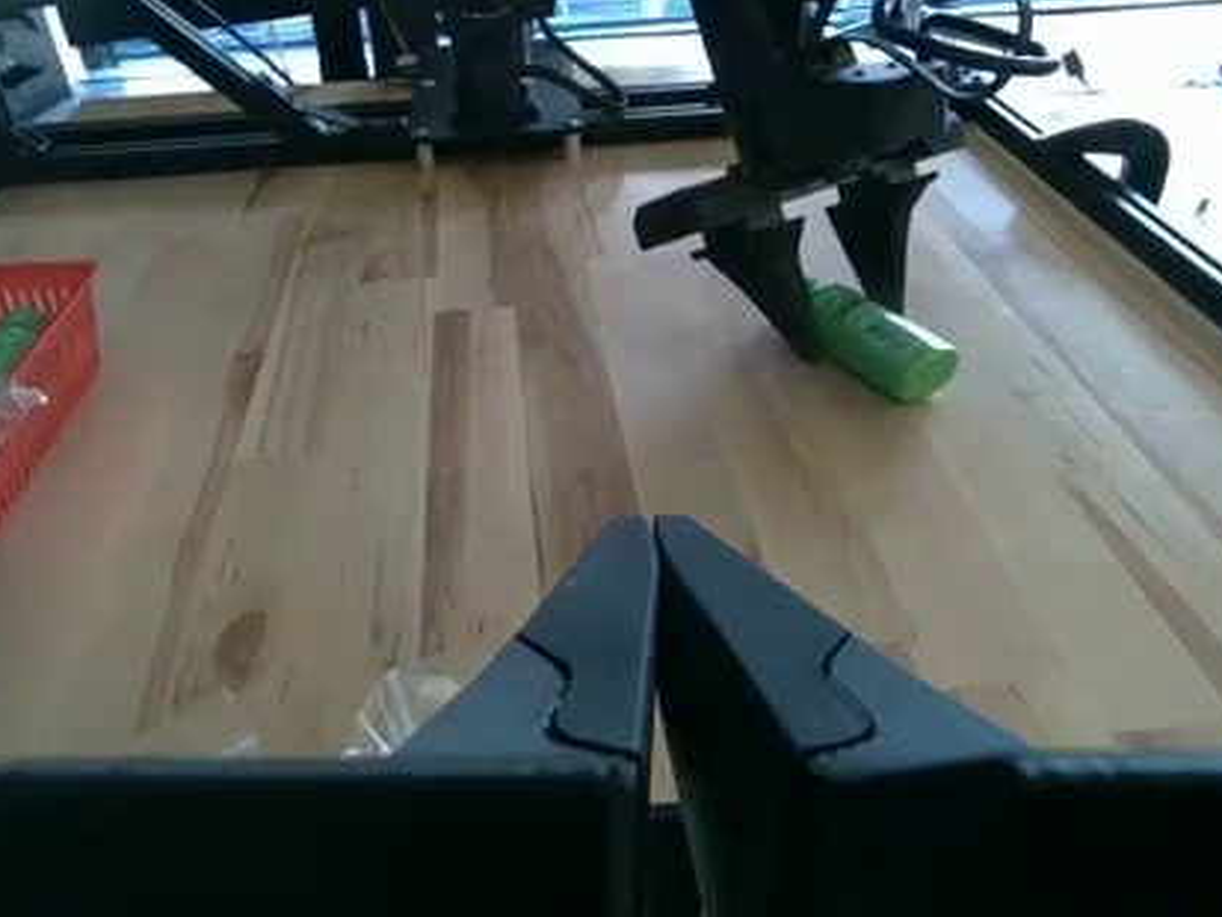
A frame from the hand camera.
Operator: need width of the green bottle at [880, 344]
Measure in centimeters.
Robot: 3.4 centimeters
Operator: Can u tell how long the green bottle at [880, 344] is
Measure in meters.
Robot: 0.072 meters
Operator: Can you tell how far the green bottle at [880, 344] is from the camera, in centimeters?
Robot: 44.9 centimeters
